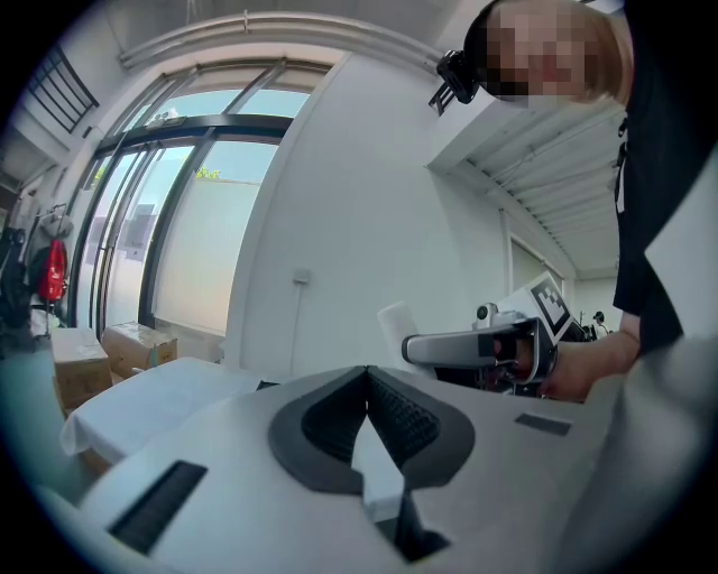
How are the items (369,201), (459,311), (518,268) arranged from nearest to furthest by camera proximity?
(369,201) < (459,311) < (518,268)

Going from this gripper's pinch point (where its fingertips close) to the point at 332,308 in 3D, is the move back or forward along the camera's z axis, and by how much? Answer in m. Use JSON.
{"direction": "forward", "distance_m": 0.865}

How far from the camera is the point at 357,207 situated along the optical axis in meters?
1.07

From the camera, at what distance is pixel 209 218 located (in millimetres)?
1075

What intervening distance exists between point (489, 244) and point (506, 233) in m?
0.43

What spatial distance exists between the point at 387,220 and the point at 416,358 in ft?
3.69

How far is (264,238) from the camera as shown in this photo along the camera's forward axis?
0.89 meters

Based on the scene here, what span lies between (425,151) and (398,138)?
0.953 ft

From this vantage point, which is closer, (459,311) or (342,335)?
(342,335)

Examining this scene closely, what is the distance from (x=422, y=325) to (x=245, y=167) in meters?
2.02

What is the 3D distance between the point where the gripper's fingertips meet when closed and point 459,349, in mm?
76

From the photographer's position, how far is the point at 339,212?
3.376 ft

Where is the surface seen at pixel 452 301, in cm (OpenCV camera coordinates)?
(72.1, 11.8, 123.9)

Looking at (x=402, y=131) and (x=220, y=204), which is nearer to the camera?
(x=220, y=204)

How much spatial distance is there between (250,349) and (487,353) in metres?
1.05

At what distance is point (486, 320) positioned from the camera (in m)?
0.18

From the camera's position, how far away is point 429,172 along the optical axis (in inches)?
50.79

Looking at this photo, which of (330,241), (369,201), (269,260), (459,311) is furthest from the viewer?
(459,311)

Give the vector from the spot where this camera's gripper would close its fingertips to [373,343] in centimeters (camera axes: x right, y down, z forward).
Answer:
(6.6, 30.8, 91.7)

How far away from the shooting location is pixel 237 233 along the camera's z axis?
113.8 cm

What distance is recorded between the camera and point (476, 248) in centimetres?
137.9

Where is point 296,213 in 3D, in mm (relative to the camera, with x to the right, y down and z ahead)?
(-393, -444, 951)

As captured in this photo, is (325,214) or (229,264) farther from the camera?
(229,264)

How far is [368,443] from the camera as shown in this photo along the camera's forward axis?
373mm

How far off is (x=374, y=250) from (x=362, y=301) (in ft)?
1.09

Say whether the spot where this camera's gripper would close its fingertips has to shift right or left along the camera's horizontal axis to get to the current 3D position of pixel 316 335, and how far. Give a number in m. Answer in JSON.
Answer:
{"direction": "left", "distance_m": 0.263}

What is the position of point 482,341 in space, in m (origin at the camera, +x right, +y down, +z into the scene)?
(0.104, 0.047, 0.123)
